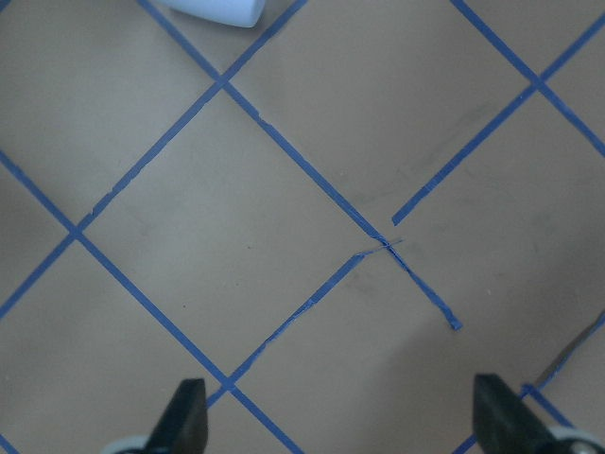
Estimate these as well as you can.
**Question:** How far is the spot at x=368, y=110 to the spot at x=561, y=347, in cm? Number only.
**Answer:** 34.0

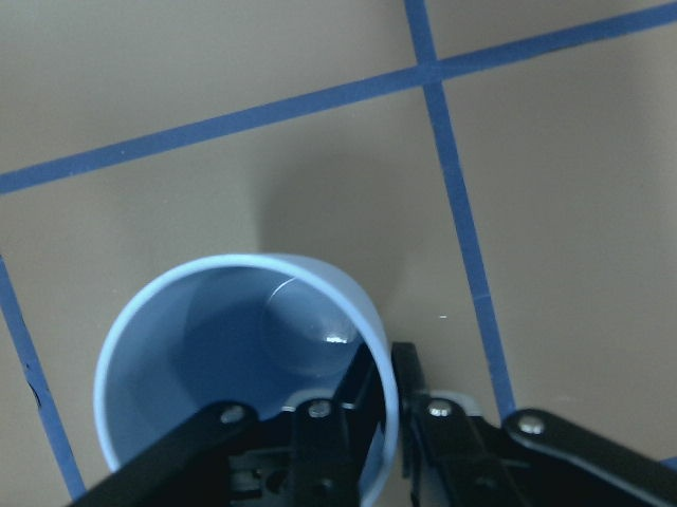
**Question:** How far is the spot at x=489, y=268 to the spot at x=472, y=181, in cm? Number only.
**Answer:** 4.6

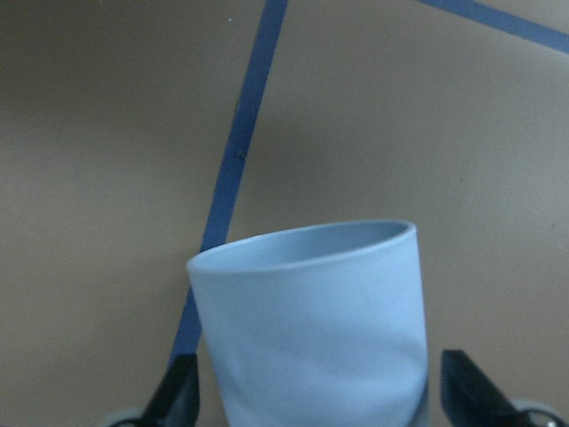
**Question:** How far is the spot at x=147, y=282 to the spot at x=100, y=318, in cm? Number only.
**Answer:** 2.5

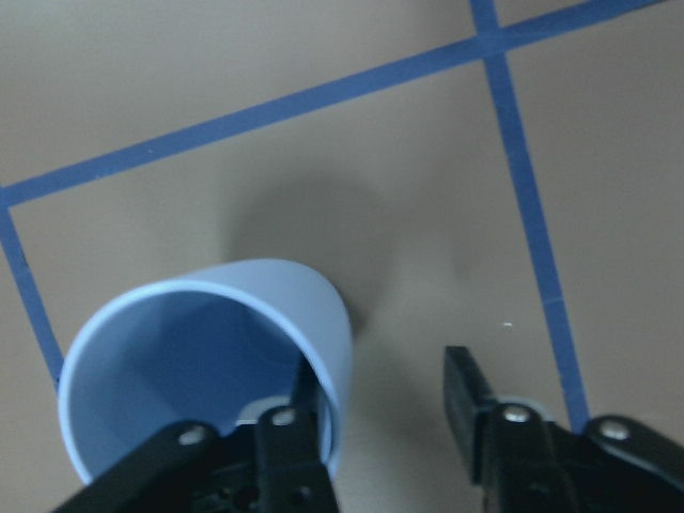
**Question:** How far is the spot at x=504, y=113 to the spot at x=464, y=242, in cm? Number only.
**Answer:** 5.8

